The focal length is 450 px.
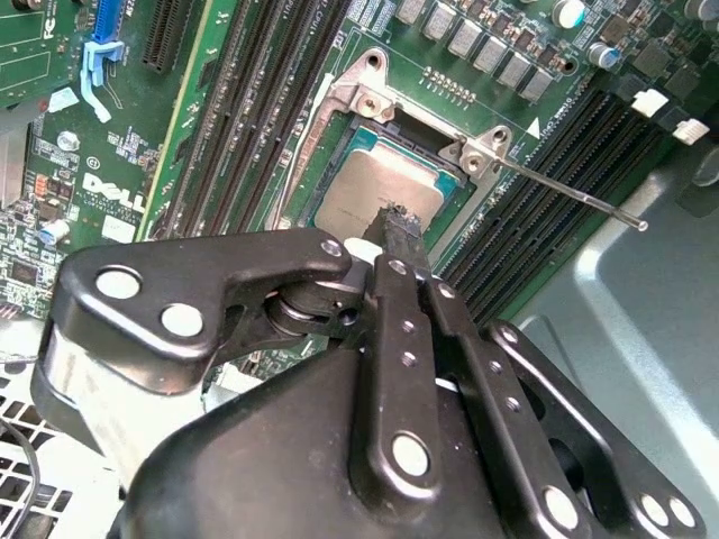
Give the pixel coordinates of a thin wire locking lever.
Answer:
[573, 194]

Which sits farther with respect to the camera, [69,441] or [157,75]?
[69,441]

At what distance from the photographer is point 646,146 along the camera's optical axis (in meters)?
0.17

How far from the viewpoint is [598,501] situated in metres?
0.09

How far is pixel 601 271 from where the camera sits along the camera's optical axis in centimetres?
19.0

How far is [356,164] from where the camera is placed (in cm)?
17.1

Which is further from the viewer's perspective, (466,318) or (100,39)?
(100,39)

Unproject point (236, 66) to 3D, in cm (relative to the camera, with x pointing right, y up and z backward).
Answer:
(-4.3, 7.1, -15.5)

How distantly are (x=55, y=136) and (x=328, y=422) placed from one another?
0.17 m

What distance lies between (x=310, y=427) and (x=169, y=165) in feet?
0.40

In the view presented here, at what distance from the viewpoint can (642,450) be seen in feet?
0.46

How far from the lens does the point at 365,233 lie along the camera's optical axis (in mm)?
168

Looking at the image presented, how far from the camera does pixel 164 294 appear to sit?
0.07m

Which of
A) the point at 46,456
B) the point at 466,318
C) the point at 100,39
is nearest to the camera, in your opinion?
the point at 466,318

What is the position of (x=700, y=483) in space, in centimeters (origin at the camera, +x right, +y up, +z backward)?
(9.5, -6.0, -12.2)

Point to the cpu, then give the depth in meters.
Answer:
(365, 189), 0.177 meters

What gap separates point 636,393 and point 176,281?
151 millimetres

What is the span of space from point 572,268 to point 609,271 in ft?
0.06

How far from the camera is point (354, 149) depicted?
0.17 meters
